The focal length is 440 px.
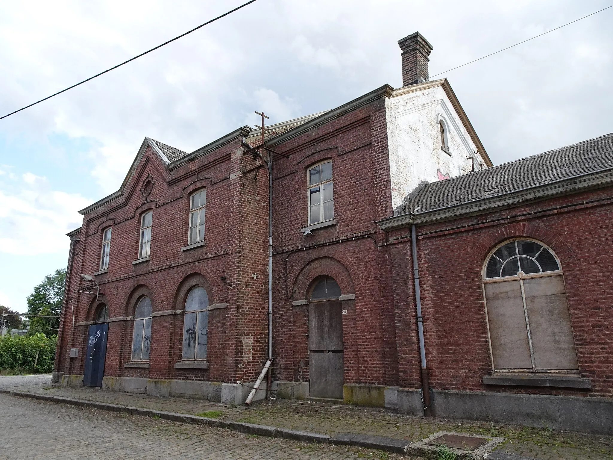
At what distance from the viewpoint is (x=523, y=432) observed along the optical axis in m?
7.03

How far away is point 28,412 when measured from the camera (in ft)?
39.4

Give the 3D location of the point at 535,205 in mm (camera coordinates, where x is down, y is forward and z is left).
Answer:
(-465, 8195, -4310)

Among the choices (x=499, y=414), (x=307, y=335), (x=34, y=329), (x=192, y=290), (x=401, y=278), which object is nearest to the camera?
(x=499, y=414)

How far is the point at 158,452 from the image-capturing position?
22.8 feet

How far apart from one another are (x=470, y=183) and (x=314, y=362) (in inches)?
236

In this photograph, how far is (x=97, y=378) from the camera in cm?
1661

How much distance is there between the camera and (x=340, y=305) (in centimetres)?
1117

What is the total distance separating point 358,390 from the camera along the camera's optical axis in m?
10.1

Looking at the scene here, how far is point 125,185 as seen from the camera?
1795cm

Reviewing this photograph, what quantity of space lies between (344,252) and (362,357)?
2.60 meters

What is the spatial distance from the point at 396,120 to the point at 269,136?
4.61 metres

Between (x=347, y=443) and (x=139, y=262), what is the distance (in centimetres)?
1153

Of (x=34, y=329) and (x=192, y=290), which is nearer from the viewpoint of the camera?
(x=192, y=290)

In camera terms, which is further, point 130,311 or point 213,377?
point 130,311

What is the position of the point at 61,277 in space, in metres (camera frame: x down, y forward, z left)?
(7.09, 65.56, 36.91)

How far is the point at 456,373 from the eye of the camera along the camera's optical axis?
28.3 ft

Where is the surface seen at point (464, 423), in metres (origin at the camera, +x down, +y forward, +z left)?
(3.48, 7.86, -2.84)

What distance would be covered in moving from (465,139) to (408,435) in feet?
41.5

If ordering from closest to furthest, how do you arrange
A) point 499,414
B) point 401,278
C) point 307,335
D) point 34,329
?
point 499,414
point 401,278
point 307,335
point 34,329

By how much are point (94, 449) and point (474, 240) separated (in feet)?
26.0

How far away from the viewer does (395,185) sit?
1073cm
